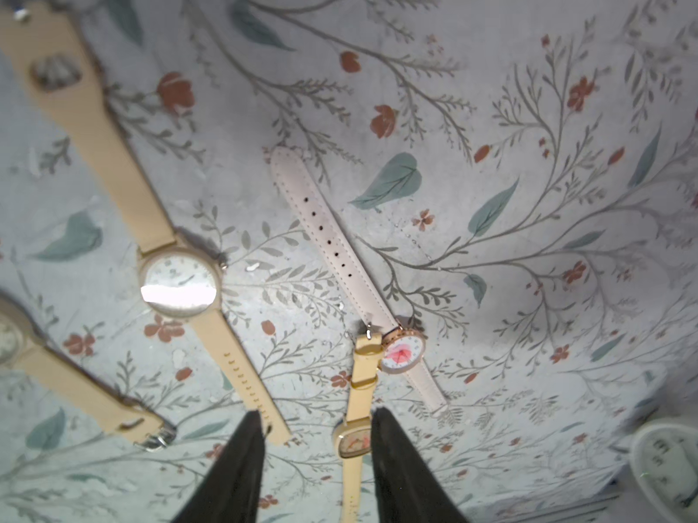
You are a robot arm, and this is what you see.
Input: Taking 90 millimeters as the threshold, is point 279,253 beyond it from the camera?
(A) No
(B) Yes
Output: (B)
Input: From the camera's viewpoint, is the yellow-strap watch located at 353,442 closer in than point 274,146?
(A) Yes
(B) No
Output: (B)
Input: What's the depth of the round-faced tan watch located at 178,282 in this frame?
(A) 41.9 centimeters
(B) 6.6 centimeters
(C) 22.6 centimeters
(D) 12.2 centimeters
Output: (D)
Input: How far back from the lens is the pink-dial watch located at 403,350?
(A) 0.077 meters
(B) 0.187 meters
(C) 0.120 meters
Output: (B)
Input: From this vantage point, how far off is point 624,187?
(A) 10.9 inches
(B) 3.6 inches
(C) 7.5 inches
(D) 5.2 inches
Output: (C)
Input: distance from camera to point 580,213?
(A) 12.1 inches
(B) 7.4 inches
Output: (B)
